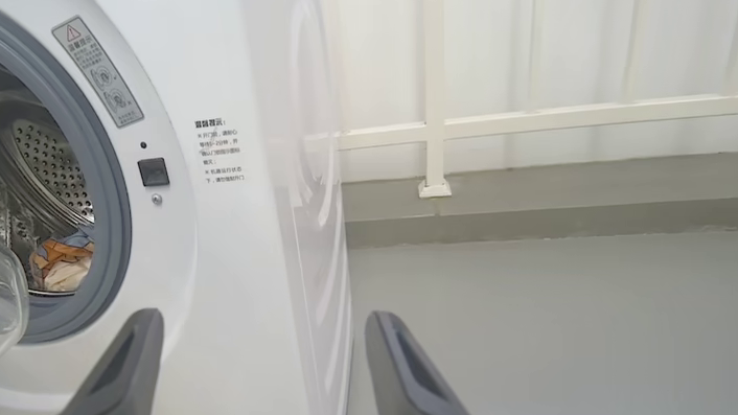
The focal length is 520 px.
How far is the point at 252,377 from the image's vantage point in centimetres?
42.9

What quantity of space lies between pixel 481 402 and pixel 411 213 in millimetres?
534

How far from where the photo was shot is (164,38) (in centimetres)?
32.6

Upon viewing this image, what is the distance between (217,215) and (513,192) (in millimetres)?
1004

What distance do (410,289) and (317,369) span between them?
0.61m

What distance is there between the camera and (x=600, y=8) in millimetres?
1223

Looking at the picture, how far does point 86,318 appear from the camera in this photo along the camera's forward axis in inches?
16.93

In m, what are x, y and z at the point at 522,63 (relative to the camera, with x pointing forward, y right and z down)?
(1.268, 0.317, -0.306)

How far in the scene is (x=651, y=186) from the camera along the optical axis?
1.25m

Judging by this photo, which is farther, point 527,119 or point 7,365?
point 527,119

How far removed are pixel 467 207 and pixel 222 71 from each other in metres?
0.94

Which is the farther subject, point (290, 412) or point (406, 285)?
point (406, 285)

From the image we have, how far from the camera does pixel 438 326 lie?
94.0cm

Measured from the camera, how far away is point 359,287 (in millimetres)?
1077

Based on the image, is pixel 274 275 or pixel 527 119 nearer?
pixel 274 275

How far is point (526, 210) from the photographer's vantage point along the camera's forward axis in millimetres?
1194

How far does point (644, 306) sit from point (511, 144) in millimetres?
532

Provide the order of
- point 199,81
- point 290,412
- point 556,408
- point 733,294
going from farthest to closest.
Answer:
point 733,294 > point 556,408 > point 290,412 > point 199,81

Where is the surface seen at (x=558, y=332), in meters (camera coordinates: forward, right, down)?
(0.910, 0.305, 0.209)

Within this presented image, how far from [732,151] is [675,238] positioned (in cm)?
33.0

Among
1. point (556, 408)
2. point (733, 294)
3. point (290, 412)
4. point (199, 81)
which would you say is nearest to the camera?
point (199, 81)

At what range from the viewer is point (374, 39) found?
4.092ft

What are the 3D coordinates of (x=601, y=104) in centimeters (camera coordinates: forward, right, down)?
(129.1, 48.9, -21.7)
